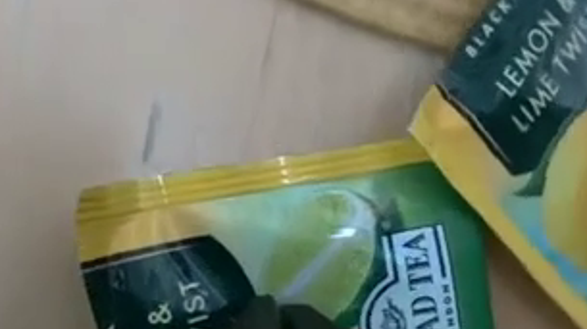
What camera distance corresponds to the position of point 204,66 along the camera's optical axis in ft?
0.472

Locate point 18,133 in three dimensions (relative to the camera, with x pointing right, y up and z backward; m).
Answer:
(-0.059, 0.007, -0.128)

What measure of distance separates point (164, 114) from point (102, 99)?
0.046 feet

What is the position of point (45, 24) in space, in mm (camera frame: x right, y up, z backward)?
(-53, 30, -130)

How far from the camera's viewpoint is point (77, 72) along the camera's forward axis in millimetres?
133

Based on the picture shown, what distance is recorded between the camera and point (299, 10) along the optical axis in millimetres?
153

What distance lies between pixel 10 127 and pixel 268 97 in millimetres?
58

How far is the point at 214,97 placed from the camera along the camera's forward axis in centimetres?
14.4

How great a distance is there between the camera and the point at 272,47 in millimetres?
150

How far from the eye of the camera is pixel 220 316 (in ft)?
0.351

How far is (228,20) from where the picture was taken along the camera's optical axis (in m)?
0.146

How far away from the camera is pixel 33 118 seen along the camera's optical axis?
0.129 meters

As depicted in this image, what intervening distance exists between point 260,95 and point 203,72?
1.5cm
